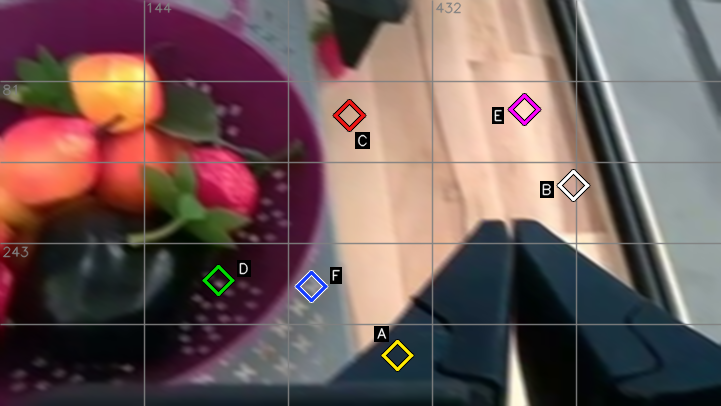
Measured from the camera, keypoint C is 19.4 inches away.
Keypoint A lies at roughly 2.5 inches from the camera.
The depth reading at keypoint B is 20.1 inches.
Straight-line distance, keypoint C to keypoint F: 8.9 inches.
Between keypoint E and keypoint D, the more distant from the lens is keypoint E.
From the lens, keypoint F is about 11.6 inches away.
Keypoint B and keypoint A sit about 18.8 inches from each other.
